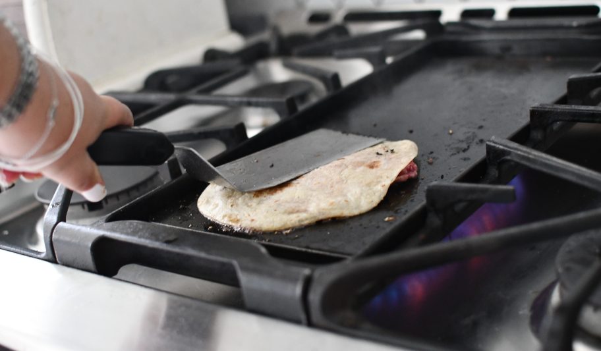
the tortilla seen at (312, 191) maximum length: 15.7 centimetres
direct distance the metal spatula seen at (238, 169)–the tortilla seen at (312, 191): 7.8 centimetres
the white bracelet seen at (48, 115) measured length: 6.0 centimetres
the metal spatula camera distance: 76.8 centimetres
